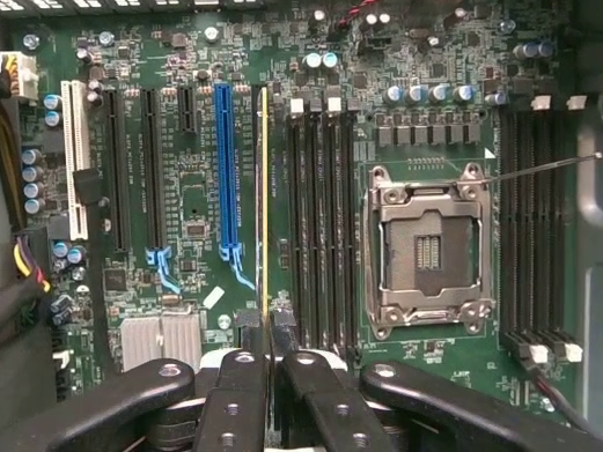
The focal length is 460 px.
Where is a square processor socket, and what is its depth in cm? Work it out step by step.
Pixel: (427, 250)
Edges: (424, 182), (430, 324)
Apparent span = sqrt((430 - 424)^2 + (324 - 182)^2) = 142 px
Physical span: about 8.4 cm
Depth = focal length * physical span / apparent span = 460 * 8.4 / 142 = 27.2 cm
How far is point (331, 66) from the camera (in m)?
0.253
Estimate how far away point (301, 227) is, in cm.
26.3
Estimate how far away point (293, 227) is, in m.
0.265
